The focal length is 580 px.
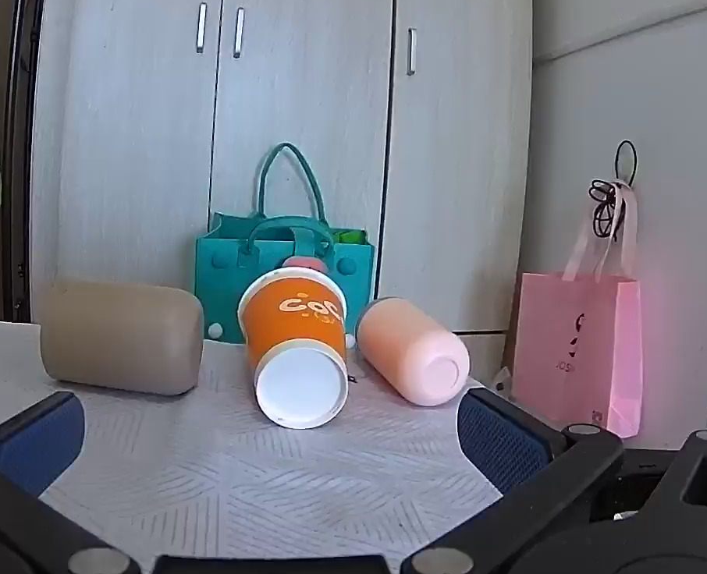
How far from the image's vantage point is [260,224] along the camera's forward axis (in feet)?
3.145

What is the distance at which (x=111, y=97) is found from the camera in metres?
0.968

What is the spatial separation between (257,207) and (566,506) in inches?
41.43

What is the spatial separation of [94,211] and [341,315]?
753 millimetres

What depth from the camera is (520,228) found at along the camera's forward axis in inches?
50.70

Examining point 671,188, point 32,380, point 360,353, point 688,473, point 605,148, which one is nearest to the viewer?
point 688,473

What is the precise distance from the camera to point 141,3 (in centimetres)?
94.2

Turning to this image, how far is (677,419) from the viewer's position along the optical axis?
2.554 feet

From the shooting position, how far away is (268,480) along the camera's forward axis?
298 millimetres

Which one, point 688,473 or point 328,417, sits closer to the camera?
point 688,473

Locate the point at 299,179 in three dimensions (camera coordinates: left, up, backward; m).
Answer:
(0.101, 0.204, -1.092)

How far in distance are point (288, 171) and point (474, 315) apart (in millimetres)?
527

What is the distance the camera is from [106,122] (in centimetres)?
97.5

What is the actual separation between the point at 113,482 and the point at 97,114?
887 millimetres

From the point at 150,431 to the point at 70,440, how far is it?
0.764 feet

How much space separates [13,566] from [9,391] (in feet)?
1.158

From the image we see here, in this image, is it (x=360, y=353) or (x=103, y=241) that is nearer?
(x=360, y=353)

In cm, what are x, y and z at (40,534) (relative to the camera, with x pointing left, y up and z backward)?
(3.6, -3.0, -5.8)

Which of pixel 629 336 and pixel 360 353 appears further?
pixel 629 336

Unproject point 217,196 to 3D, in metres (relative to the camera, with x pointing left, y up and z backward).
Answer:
(0.255, 0.170, -1.066)

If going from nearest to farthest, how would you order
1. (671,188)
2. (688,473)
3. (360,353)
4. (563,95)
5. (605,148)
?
1. (688,473)
2. (360,353)
3. (671,188)
4. (605,148)
5. (563,95)

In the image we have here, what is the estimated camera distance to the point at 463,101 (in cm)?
117.5

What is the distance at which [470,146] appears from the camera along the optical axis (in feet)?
3.941
